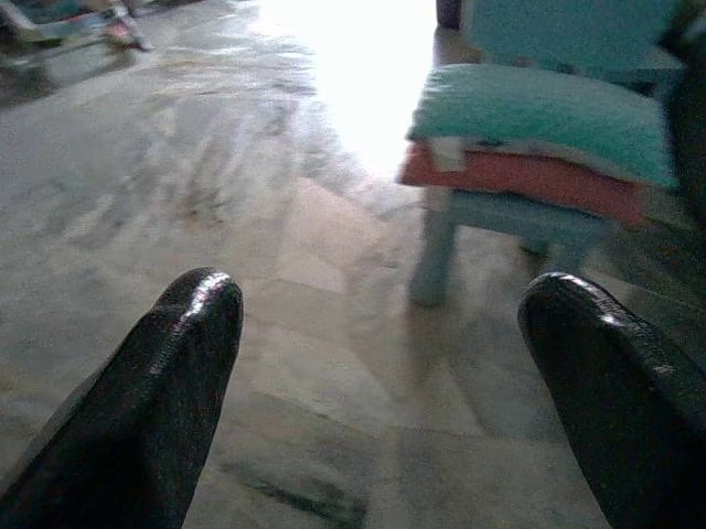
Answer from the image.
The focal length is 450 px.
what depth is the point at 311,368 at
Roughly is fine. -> approx. 37 in
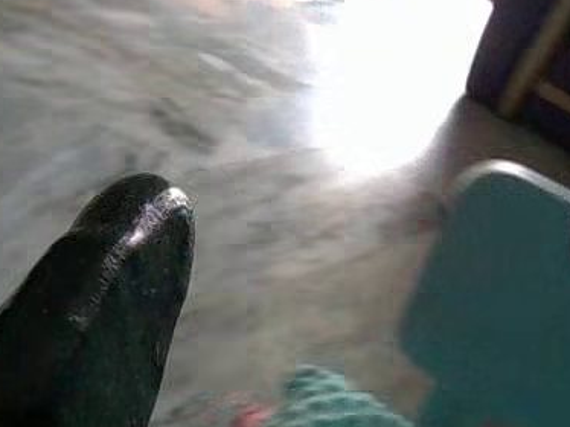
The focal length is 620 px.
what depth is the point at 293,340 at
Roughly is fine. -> approx. 42 in
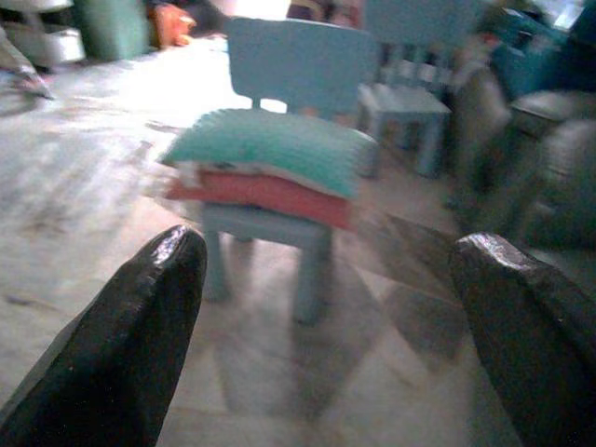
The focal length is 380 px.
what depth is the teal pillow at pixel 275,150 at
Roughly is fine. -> approx. 32 in
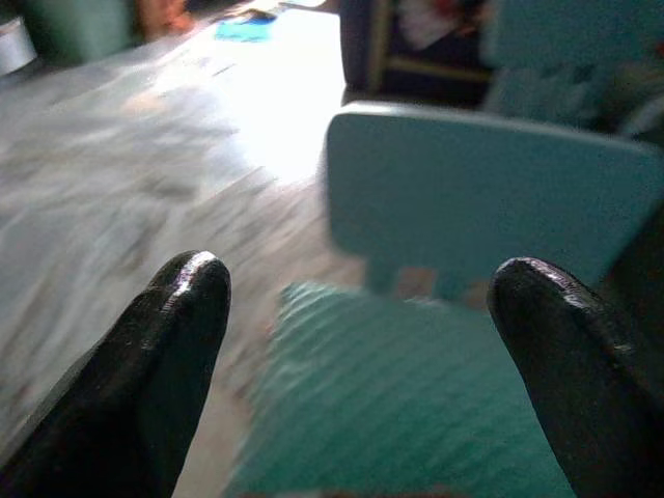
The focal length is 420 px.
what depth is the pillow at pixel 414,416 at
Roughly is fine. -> approx. 16 in
